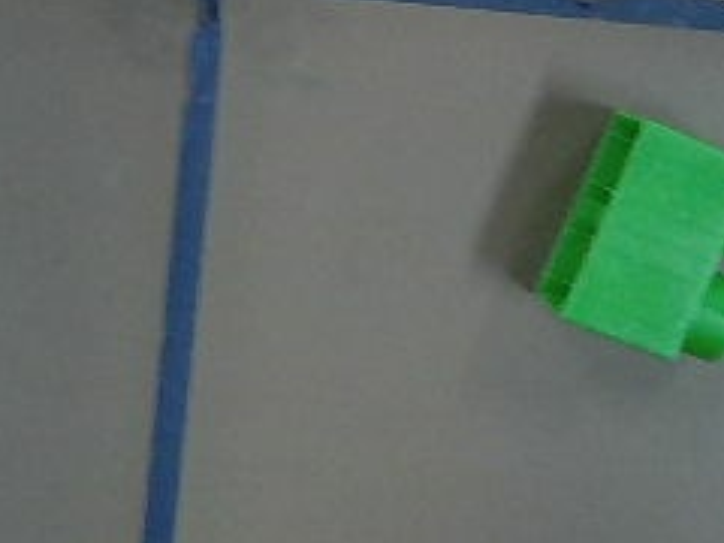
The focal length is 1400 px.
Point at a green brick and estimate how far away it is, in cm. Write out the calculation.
Location: (671, 203)
Endpoints: (629, 342), (712, 145)
Apparent size = √((712 - 629)² + (342 - 145)²) = 214 px
True size ≈ 6.1 cm
Distance from the camera = focal length · true size / apparent size = 1400 · 6.1 / 214 = 39.9 cm
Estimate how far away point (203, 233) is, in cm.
42.4
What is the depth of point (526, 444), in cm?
44.3
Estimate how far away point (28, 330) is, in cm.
42.3
